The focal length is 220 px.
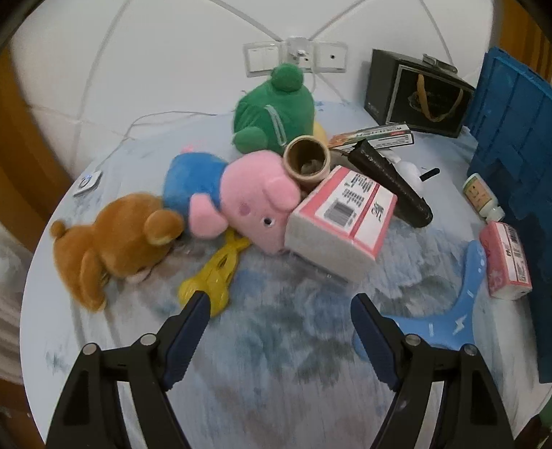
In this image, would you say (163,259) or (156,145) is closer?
(163,259)

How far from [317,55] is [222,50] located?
0.236m

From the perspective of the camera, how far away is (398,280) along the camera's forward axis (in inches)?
9.19

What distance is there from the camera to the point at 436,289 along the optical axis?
8.72 inches

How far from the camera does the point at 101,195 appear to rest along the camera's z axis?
381 mm

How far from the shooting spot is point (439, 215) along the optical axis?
28.5 cm

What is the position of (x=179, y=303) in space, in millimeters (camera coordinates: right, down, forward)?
(-117, 94, 237)

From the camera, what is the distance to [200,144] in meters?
0.438

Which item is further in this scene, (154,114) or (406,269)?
(154,114)

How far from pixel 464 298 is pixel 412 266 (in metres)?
0.095

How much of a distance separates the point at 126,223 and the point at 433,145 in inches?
23.52

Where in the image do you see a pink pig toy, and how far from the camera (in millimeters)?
(250, 197), 227 millimeters

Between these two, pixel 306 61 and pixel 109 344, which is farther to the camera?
pixel 306 61

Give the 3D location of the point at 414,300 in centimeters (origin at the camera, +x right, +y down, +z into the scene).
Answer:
(16.6, 9.0, 21.8)

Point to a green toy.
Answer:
(272,111)

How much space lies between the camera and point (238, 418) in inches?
6.25

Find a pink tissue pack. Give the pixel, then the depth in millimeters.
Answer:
[340,219], 201 millimeters

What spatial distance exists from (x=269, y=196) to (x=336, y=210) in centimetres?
6.7

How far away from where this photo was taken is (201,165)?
0.248 m

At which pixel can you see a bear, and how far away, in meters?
[117,244], 0.201 meters

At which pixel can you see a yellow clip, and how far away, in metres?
(214, 276), 0.225 metres

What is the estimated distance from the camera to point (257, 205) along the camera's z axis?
0.743 feet
